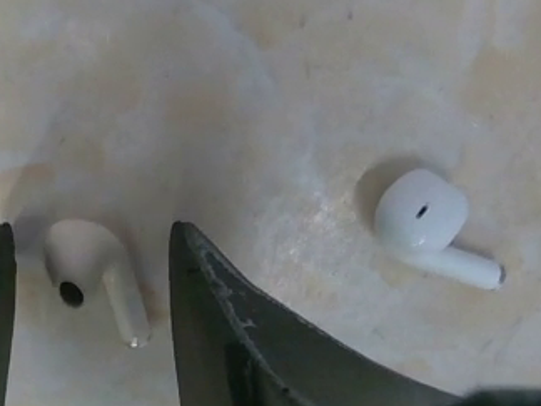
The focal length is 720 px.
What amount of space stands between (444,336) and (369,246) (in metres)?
0.026

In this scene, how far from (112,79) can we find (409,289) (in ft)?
0.251

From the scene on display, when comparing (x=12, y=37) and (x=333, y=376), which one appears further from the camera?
(x=12, y=37)

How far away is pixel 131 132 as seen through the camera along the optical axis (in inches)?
5.68

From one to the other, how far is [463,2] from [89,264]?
0.298ft

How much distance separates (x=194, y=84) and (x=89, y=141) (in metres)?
0.024

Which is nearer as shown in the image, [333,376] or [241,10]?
[333,376]

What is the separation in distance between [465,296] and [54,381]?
0.090 metres

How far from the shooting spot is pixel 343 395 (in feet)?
0.240

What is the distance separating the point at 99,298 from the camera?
15.3cm

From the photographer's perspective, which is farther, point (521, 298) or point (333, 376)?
point (521, 298)

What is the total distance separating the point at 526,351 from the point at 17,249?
0.111 m

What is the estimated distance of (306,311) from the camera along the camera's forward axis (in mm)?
161

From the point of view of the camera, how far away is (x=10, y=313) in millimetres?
128

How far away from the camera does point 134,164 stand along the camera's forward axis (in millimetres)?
146

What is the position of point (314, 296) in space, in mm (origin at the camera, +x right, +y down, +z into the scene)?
(8, 19, 160)

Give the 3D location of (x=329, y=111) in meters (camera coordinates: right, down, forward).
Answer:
(0.011, -0.019, 0.150)

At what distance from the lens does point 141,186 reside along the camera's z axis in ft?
0.484

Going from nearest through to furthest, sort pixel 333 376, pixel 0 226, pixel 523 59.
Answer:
pixel 333 376 → pixel 0 226 → pixel 523 59

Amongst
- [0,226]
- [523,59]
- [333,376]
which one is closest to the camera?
[333,376]

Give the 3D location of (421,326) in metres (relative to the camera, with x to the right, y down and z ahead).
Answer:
(0.031, 0.026, 0.166)

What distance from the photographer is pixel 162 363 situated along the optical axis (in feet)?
0.523

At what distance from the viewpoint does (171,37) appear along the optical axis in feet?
0.461
